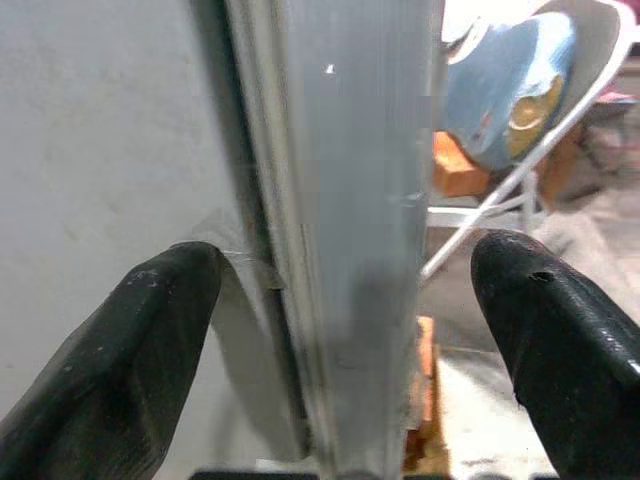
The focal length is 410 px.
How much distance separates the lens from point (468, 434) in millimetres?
845

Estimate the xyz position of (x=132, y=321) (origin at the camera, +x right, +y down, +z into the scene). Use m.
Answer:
(-0.030, 0.013, 0.064)

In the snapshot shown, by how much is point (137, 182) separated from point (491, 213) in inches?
29.83

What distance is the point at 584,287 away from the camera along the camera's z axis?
7.0 cm

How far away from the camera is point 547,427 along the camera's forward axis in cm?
7.2

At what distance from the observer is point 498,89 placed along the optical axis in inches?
29.17

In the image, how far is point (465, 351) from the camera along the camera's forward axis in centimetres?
93.8

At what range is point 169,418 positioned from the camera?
7.1cm

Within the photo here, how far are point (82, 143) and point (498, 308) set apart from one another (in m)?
0.101

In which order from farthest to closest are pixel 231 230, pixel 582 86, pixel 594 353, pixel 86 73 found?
1. pixel 582 86
2. pixel 231 230
3. pixel 86 73
4. pixel 594 353

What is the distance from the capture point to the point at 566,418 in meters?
0.067

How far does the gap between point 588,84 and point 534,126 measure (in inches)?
3.69

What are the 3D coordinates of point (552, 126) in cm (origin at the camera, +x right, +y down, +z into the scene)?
(37.8, -18.7, 67.3)

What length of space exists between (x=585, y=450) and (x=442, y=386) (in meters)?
0.917

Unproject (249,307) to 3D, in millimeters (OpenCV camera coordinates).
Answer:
(-22, 20, 122)

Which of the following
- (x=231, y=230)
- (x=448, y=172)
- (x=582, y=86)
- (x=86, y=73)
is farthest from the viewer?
(x=448, y=172)

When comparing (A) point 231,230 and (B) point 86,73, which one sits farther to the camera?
(A) point 231,230

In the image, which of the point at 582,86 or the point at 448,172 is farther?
the point at 448,172

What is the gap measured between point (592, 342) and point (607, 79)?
2.378ft

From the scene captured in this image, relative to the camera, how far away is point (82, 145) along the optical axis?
9.6 centimetres

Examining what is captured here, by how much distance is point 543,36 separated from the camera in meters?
0.662

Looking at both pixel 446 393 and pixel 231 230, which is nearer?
pixel 231 230

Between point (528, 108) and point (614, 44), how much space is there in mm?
144
